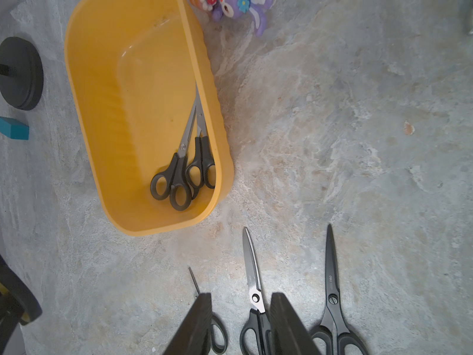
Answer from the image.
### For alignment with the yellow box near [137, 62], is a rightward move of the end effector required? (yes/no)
No.

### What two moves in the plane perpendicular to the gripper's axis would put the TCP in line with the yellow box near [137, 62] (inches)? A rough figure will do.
left: 6, then up: 4

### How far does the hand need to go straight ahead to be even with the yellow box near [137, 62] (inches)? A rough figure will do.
10

